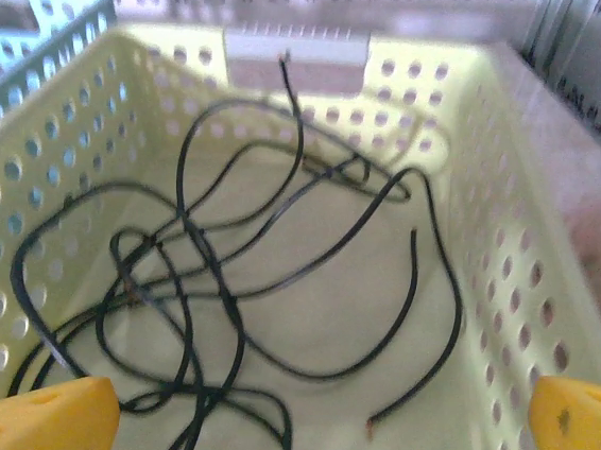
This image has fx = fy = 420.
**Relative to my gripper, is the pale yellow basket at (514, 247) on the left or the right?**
Right

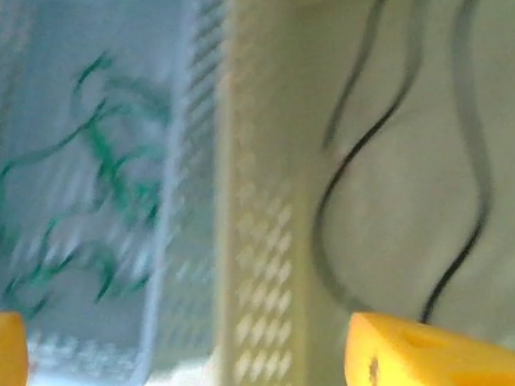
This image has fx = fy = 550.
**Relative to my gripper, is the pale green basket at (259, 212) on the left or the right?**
Right

